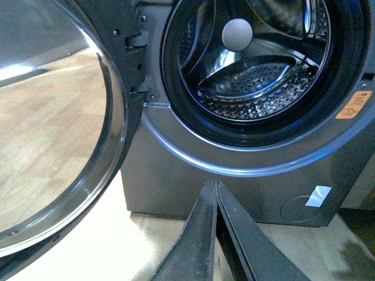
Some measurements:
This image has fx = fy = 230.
Input: Compare the depth of pixel (266, 248) and the open door at (111, 117); which is closer to the camera?
Output: Pixel (266, 248)
Input: For this image, determine the depth of pixel (53, 236). Round it.
Output: 38 centimetres
Input: Camera distance of pixel (309, 96)? Round it.
Output: 53 centimetres
